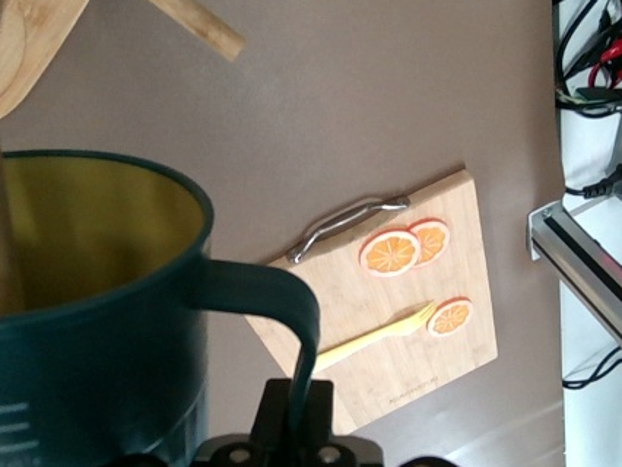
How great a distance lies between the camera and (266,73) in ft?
1.270

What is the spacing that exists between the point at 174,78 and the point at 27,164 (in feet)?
0.757

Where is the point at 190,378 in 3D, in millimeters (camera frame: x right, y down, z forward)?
(-26, 32, 126)

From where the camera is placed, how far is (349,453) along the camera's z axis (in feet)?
0.397

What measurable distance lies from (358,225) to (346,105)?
119 mm

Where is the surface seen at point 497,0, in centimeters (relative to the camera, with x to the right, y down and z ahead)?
(13.7, -17.2, 40.7)

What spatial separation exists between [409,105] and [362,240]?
0.126 m

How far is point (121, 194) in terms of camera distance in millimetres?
156

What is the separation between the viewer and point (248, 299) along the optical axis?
0.119 m

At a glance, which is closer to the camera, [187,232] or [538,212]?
[187,232]

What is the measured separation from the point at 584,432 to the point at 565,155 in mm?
763

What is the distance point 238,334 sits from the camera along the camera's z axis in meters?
0.555

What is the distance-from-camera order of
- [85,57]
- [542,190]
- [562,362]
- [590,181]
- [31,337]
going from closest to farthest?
[31,337], [85,57], [542,190], [590,181], [562,362]

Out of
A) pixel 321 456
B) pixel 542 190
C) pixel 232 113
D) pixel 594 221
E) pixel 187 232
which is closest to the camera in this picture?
pixel 321 456

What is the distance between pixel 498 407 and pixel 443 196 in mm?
508

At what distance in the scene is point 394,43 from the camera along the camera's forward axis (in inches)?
15.85

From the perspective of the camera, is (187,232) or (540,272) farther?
(540,272)

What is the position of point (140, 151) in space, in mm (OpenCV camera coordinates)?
(-117, -57, 394)

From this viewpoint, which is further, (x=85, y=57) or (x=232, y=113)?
(x=232, y=113)

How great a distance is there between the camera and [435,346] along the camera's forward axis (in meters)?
0.659

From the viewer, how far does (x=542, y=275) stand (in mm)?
664

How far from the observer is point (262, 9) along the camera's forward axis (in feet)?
1.171

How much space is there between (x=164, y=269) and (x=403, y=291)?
48.1 centimetres
